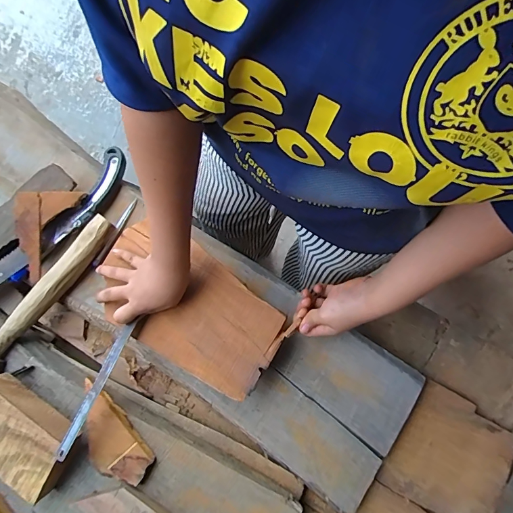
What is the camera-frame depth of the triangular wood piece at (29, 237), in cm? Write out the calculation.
Edge pixels: (81, 191), (30, 284)
Actual size across the line of sight ≈ 17.3 cm
Apparent size = √((81 - 30)² + (284 - 191)²) = 106 px
Focal length ≈ 380 px
Depth = focal length × actual size / apparent size = 380 × 17.3 / 106 = 62.0 cm
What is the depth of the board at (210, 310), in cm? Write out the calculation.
Edge pixels: (114, 245), (276, 351)
Actual size across the line of sight ≈ 28.3 cm
Apparent size = √((276 - 114)² + (351 - 245)²) = 194 px
Depth = focal length × actual size / apparent size = 380 × 28.3 / 194 = 55.4 cm
